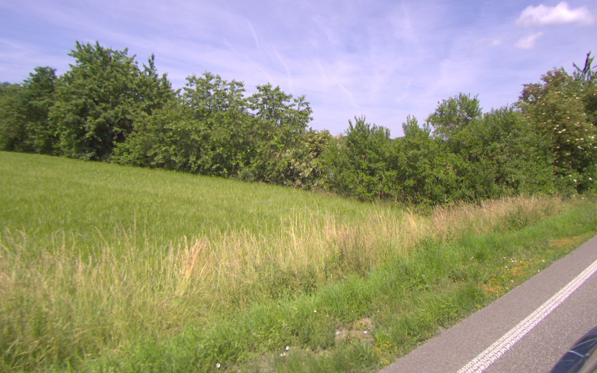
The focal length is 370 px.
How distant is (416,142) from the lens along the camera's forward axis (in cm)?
1855

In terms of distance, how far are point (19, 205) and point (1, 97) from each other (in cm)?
2632

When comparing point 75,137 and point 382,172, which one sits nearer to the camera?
point 382,172

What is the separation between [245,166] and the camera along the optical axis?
2274cm

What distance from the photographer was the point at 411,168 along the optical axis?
18.3m

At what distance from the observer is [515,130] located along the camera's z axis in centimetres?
1695

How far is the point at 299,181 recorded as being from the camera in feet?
69.4

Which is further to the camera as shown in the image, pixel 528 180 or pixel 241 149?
pixel 241 149

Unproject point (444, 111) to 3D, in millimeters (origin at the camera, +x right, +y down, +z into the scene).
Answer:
(8280, -4114, 21013)

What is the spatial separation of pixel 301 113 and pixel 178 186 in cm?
841

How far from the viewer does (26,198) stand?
11.4m

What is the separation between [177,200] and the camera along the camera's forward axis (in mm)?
13389

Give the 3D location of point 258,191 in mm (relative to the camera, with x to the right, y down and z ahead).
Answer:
(-2018, 243, 18406)

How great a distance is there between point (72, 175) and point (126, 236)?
42.2 feet

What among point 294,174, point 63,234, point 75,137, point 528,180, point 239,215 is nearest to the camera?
point 63,234

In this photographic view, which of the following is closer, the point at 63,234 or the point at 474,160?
the point at 63,234

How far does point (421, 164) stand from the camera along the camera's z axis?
59.4 feet

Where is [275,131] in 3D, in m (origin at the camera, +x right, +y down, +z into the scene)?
(-1.42, -3.21, 22.08)

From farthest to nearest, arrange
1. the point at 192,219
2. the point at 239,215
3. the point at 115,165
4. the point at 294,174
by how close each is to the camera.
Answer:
the point at 115,165 → the point at 294,174 → the point at 239,215 → the point at 192,219

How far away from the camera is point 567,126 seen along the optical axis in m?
19.6

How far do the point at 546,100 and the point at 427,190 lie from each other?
9892 millimetres

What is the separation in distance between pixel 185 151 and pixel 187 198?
379 inches

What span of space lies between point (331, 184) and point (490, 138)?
8488 mm
